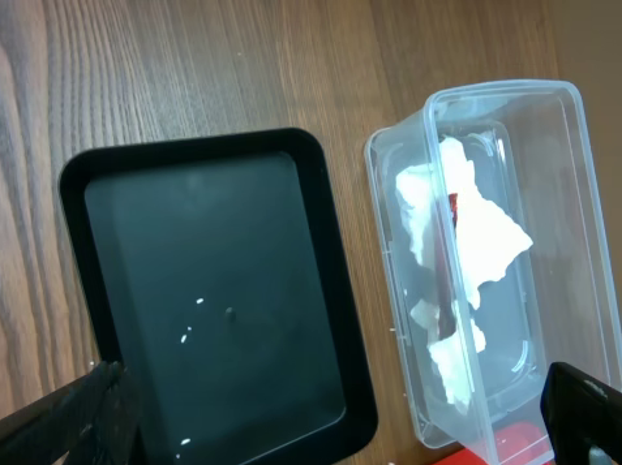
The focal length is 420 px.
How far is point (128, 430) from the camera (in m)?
0.093
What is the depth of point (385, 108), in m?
0.423
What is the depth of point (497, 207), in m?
0.457
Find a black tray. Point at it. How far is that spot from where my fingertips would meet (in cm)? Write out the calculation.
Where the fingertips would meet: pixel (336, 385), depth: about 9.5 cm
Black tray: pixel (202, 219), depth: about 34.0 cm
Forward = object depth - fingertip depth = 34.0 - 9.5 = 24.5 cm
Right of the fingertips: about -11.0 cm
Down from the fingertips: about -4.7 cm
Distance = sqrt(forward^2 + right^2 + down^2) = sqrt(24.5^2 + (-11.0)^2 + (-4.7)^2) = 27.3 cm
